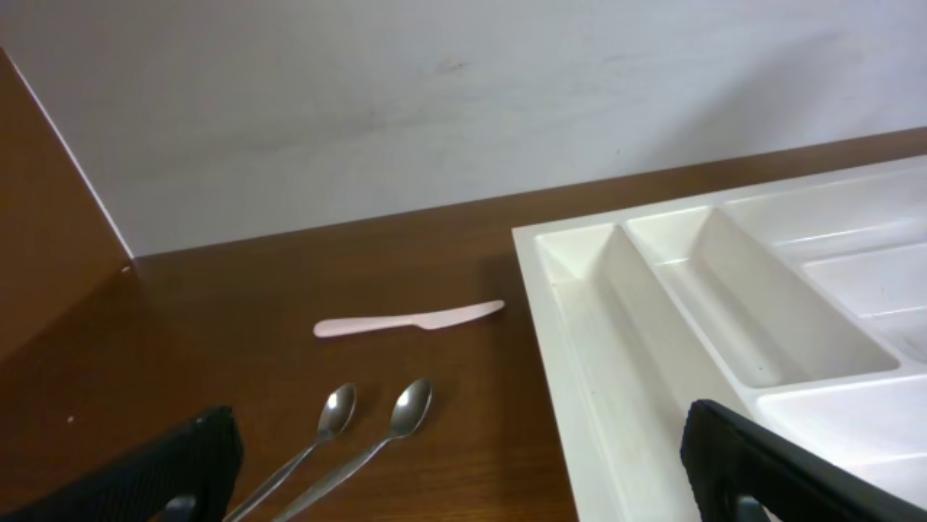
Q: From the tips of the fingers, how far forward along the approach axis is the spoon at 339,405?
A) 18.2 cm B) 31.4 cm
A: A)
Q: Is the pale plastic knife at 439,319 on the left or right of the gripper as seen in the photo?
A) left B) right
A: A)
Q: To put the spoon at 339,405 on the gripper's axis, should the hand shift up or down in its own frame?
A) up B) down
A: B)
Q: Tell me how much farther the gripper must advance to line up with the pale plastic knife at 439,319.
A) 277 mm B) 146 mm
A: A)
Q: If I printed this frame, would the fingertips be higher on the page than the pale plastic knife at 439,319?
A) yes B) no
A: B)
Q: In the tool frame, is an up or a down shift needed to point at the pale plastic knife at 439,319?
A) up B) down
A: B)
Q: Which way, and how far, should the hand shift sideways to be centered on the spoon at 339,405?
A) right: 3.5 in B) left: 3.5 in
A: B)
